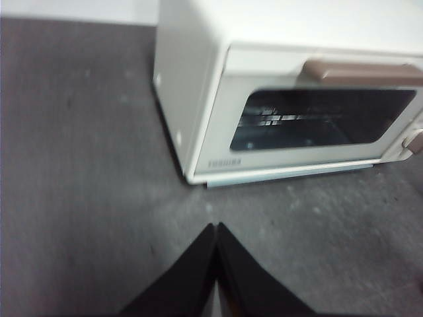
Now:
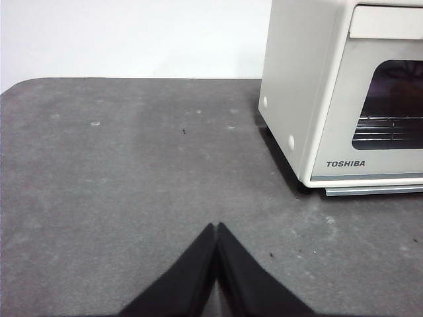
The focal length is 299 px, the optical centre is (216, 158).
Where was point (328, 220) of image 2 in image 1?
[206, 209]
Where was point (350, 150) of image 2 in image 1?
[228, 153]
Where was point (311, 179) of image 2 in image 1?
[194, 176]
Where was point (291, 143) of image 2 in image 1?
[179, 140]
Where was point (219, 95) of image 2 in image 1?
[112, 50]
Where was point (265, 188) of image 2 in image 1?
[154, 177]
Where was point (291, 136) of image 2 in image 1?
[179, 132]
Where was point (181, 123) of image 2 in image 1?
[65, 90]
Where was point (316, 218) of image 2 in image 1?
[197, 207]
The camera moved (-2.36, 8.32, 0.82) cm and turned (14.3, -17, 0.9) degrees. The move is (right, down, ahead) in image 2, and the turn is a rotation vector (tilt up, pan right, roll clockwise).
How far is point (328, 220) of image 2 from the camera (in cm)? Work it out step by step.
In image 1: (206, 209)
Lens distortion: small
Without the rotation = (206, 209) rotated by (-14.3, 17, -0.9) degrees = (302, 295)
Disparity in y = 295 − 220 = 75 px
Pixels from centre = 295 − 158 = 137 px
Depth = (focal length × move down − pixels from centre × move ahead) / disparity = (299 × 8.32 − 137 × 0.82) / 75 = (2487.68 − 112.34) / 75 = 2375.34 / 75 = 31.7 cm
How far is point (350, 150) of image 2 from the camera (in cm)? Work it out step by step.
In image 1: (228, 153)
Lens distortion: small
Without the rotation = (228, 153) rotated by (-14.3, 17, -0.9) degrees = (323, 231)
Disparity in y = 231 − 150 = 81 px
Pixels from centre = 231 − 158 = 73 px
Depth = (focal length × move down − pixels from centre × move ahead) / disparity = (299 × 8.32 − 73 × 0.82) / 81 = (2487.68 − 59.86) / 81 = 2427.82 / 81 = 30.0 cm
